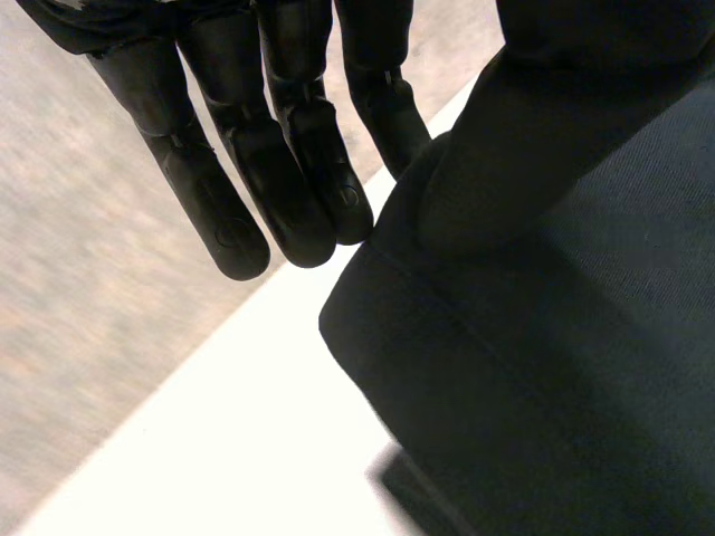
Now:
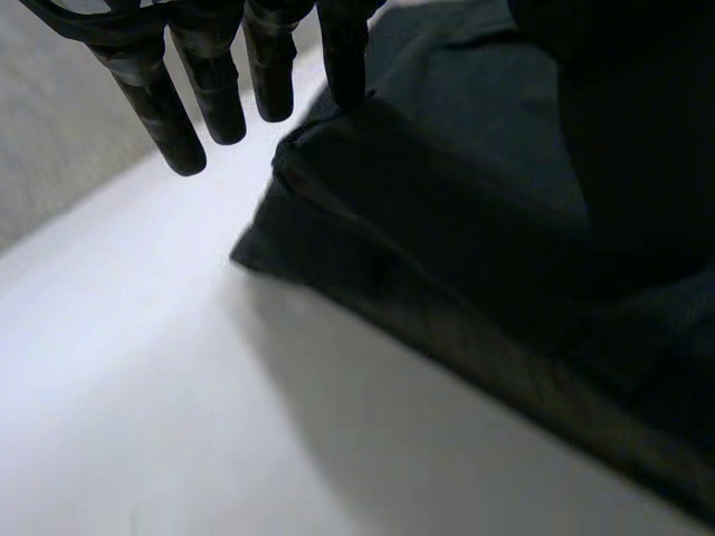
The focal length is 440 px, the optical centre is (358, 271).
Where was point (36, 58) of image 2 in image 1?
[164, 234]
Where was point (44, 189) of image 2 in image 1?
[173, 341]
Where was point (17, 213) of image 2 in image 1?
[153, 367]
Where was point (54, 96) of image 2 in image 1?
[178, 261]
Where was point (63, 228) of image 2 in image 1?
[201, 376]
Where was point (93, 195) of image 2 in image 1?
[213, 339]
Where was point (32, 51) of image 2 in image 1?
[162, 229]
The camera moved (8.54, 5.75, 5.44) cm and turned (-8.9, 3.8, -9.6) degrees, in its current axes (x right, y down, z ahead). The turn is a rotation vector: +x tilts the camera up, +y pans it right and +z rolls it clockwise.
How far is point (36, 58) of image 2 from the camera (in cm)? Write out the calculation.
In image 1: (164, 234)
Lens distortion: small
Without the rotation = (164, 234) rotated by (8.9, -3.8, 9.6) degrees = (137, 125)
Shift in x = 137 - 36 = 101 px
Pixels from centre = 137 - 358 = -221 px
Depth = (focal length · move right - pixels from centre · move ahead) / shift = (440 · 8.54 - (-221) · 5.44) / 101 = (3757.6 - (-1202.24)) / 101 = 4959.84 / 101 = 49.1 cm
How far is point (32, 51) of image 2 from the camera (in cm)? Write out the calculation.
In image 1: (162, 229)
Lens distortion: small
Without the rotation = (162, 229) rotated by (8.9, -3.8, 9.6) degrees = (135, 119)
Shift in x = 135 - 32 = 103 px
Pixels from centre = 135 - 358 = -223 px
Depth = (focal length · move right - pixels from centre · move ahead) / shift = (440 · 8.54 - (-223) · 5.44) / 103 = (3757.6 - (-1213.12)) / 103 = 4970.72 / 103 = 48.3 cm
